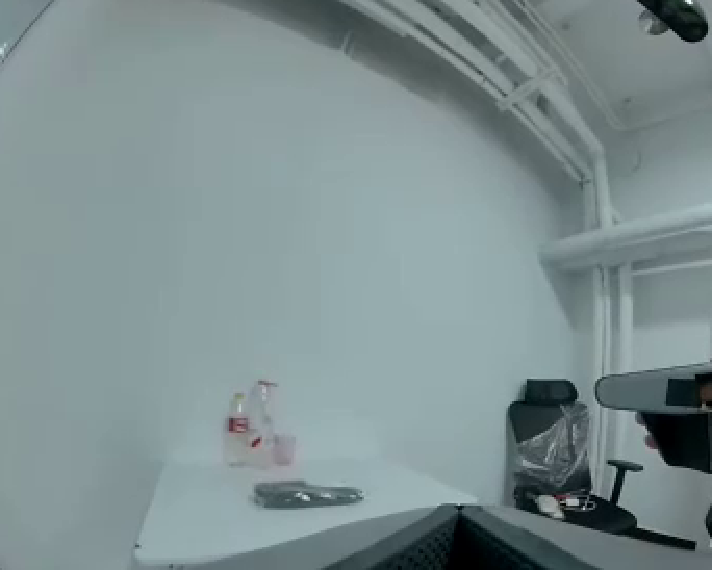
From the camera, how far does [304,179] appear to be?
133.2 centimetres

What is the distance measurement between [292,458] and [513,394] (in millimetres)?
1344

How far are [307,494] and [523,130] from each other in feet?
9.051

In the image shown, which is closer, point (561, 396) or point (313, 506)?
point (313, 506)

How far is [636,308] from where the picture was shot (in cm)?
161.5

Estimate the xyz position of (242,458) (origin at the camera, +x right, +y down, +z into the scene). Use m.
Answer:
(-0.410, 0.555, 0.979)

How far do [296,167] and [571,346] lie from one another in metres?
2.232

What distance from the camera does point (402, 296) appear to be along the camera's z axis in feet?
4.725

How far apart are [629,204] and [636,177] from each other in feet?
0.775

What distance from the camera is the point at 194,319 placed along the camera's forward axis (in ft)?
3.462

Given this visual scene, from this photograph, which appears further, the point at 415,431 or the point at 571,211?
the point at 571,211

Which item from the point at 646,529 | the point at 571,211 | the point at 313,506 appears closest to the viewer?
the point at 313,506

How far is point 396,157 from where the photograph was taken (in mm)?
1573

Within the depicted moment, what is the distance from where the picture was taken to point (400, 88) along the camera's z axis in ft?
5.506

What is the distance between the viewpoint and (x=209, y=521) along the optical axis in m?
0.563

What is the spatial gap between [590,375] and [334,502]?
2005mm

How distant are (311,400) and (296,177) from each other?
871mm

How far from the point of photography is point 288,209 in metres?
1.277

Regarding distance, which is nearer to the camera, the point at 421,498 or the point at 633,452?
the point at 421,498

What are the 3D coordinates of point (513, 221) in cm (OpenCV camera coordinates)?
(101.6, -46.4, 194.7)

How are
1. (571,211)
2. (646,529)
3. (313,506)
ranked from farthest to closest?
(571,211) > (646,529) > (313,506)

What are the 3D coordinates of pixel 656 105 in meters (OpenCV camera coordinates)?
(2.156, -1.598, 1.655)

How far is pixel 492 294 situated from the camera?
1727 millimetres
